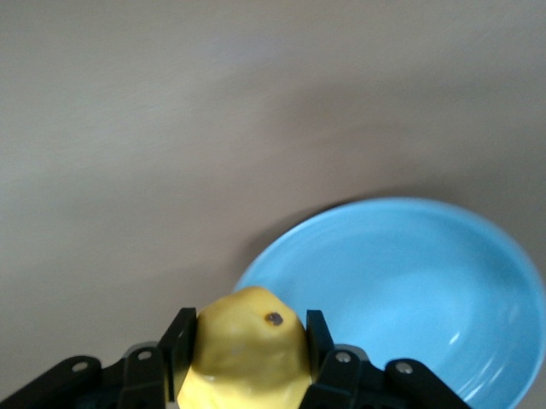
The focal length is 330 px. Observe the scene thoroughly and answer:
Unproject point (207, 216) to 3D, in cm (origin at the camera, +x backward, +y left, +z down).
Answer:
(-21.7, 4.4, 0.7)

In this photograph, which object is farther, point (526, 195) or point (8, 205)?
point (8, 205)

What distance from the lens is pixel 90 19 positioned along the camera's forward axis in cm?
18.9

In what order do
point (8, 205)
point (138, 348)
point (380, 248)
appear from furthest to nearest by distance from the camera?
point (8, 205) > point (380, 248) > point (138, 348)

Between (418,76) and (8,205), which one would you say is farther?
(8,205)

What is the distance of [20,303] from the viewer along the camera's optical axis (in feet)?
0.823

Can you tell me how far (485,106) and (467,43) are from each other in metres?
0.036

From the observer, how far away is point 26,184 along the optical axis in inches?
8.74

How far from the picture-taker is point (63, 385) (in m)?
0.098

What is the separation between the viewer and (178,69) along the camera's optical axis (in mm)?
193

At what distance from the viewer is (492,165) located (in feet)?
0.637

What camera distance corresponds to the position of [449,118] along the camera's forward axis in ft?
0.619

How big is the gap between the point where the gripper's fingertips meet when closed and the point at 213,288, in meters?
0.076

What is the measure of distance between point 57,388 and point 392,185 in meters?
0.184

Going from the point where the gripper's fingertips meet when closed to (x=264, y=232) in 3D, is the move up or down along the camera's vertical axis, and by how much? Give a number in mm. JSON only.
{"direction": "up", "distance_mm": 42}

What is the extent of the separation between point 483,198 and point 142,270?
229 millimetres

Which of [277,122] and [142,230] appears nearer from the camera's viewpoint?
[277,122]

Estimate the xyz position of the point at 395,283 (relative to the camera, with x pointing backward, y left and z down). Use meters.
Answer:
(-0.214, -0.078, 0.051)

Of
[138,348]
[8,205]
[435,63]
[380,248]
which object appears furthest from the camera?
[8,205]

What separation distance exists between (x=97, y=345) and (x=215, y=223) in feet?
0.477

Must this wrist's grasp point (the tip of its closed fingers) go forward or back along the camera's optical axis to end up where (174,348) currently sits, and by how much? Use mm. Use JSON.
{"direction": "back", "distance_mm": 40}

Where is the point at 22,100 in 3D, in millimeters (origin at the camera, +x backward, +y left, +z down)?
(-205, 159, -66)

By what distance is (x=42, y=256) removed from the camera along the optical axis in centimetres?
23.8

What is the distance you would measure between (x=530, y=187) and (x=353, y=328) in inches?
5.55

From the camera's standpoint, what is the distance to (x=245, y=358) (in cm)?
12.8

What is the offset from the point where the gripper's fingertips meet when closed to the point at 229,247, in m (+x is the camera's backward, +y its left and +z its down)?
(-0.058, 0.020, -0.032)

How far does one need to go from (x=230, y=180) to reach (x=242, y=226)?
3.1 cm
